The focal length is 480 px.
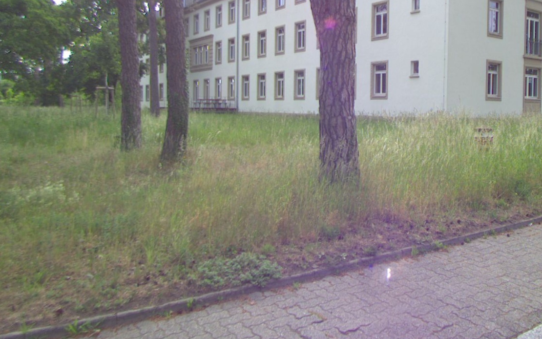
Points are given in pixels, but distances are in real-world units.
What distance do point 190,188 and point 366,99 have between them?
25206 millimetres

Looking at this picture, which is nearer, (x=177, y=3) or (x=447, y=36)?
(x=177, y=3)

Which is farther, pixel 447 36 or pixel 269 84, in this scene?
pixel 269 84

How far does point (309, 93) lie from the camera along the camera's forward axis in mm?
34914

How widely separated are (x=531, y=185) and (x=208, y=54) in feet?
151

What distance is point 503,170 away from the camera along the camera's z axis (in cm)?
672

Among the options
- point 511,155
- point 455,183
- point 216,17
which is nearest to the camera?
point 455,183

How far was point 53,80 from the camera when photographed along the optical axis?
2037 inches

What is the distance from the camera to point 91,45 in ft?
70.3

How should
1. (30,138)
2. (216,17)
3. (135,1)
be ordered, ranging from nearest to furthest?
(135,1) → (30,138) → (216,17)

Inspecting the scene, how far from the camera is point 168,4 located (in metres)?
9.21

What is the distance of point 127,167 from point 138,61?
3.04m

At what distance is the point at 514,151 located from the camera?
693 centimetres

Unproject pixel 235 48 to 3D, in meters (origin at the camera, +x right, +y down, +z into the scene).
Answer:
(-3.24, -10.87, 45.04)

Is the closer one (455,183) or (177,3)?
(455,183)

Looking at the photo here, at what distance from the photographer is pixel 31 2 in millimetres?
41471

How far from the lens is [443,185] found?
20.2ft

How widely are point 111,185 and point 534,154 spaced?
21.3 feet

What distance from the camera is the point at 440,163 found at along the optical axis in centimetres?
679

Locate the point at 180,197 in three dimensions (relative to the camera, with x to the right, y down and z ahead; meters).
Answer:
(-1.09, 0.32, 6.26)

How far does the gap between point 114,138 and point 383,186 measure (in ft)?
23.3

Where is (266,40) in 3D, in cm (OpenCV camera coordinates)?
(-30, -1029, 4000)

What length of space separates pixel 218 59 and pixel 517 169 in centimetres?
4380
